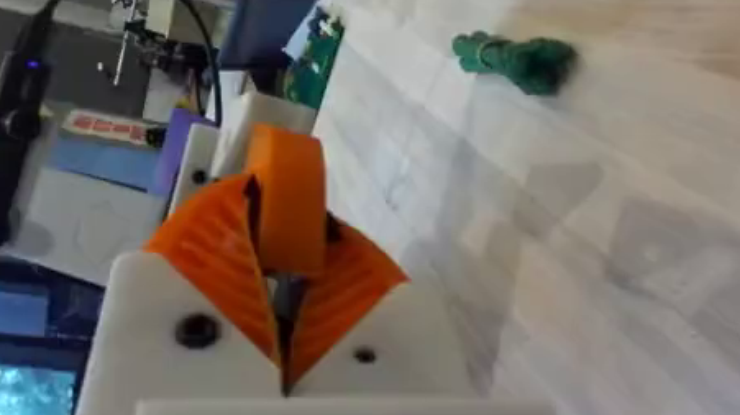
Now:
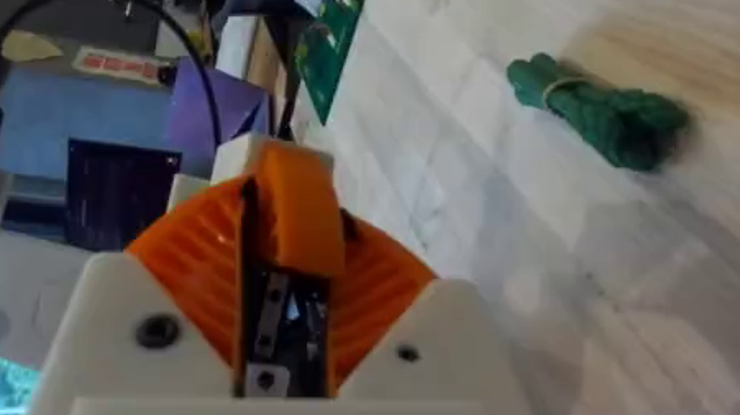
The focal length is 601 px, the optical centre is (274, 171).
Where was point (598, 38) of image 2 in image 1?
[517, 15]
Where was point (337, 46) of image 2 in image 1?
[320, 71]
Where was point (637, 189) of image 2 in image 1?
[544, 109]
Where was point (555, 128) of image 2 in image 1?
[490, 83]
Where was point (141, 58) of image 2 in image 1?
[130, 121]
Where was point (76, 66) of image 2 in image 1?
[66, 126]
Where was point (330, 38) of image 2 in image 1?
[314, 66]
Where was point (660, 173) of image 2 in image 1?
[558, 93]
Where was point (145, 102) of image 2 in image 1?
[133, 161]
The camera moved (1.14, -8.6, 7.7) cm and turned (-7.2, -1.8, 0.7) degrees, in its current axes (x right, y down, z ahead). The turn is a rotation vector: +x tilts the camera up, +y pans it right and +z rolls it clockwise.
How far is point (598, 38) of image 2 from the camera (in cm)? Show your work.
Same point in image 1: (517, 15)
Lens distortion: small
Corrected for the turn = (517, 15) rotated by (7.2, 1.8, -0.7) degrees = (548, -75)
Disparity in y = -75 - 38 = -113 px
Pixels from centre = -75 - 171 = -246 px
Depth = (focal length * move down - pixels from centre * move ahead) / disparity = (601 * (-8.6) - (-246) * 7.7) / (-113) = (-5168.6 - (-1894.2)) / (-113) = -3274.4 / (-113) = 29.0 cm
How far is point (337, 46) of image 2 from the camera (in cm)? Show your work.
Same point in image 1: (320, 71)
Lens distortion: small
Corrected for the turn = (320, 71) rotated by (7.2, 1.8, -0.7) degrees = (339, -10)
Disparity in y = -10 - 46 = -56 px
Pixels from centre = -10 - 171 = -181 px
Depth = (focal length * move down - pixels from centre * move ahead) / disparity = (601 * (-8.6) - (-181) * 7.7) / (-56) = (-5168.6 - (-1393.7)) / (-56) = -3774.9 / (-56) = 67.4 cm
